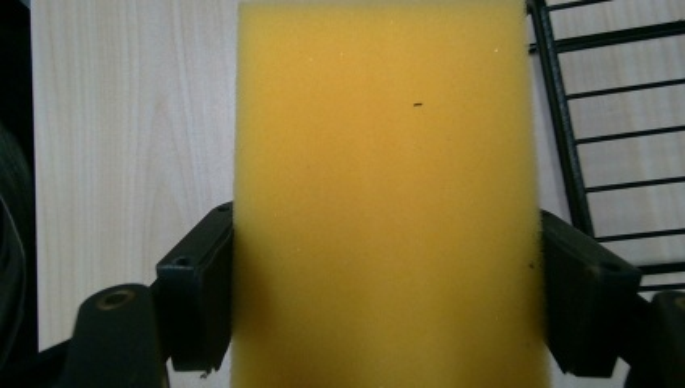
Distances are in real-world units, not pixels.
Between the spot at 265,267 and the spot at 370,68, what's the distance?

1.8 inches

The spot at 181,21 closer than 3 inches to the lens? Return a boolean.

false

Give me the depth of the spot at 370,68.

2.8 inches

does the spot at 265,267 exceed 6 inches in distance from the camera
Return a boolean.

false

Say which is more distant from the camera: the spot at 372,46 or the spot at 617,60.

the spot at 617,60

